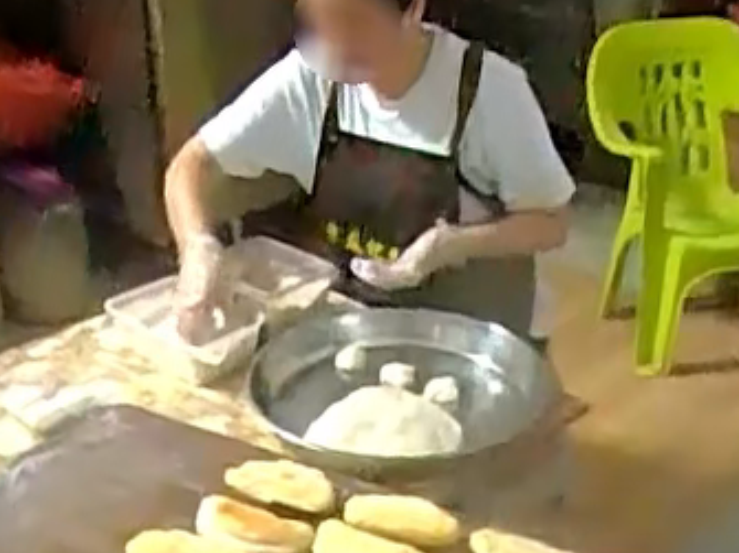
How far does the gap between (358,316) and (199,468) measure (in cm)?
69.9

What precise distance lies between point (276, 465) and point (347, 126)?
3.377ft

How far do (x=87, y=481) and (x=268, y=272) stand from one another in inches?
28.39

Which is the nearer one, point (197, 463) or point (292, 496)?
point (292, 496)

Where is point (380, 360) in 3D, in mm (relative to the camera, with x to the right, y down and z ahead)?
(16, 121, 1764)

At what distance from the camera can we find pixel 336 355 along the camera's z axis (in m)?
1.730

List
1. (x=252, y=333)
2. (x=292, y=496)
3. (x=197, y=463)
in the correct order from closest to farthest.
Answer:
(x=292, y=496)
(x=197, y=463)
(x=252, y=333)

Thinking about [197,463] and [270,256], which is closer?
[197,463]

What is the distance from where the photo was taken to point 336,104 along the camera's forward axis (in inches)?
78.39

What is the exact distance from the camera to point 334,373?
1.725 meters

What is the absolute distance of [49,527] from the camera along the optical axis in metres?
1.004

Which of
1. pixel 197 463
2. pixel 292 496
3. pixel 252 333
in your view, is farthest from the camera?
pixel 252 333

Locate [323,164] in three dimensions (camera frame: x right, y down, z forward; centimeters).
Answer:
(-7.6, -18.2, 204.9)

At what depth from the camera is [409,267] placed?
69.32 inches

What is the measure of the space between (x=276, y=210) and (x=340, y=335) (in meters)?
0.293

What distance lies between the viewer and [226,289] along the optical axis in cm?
176.2

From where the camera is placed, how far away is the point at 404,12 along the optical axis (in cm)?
175.6

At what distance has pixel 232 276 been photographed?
1.761 m

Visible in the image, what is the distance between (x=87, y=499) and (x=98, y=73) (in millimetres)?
1836

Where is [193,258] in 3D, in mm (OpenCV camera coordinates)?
(-248, -23, 1749)

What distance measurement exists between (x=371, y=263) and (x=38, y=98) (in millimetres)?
1350

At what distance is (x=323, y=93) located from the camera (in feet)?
6.537
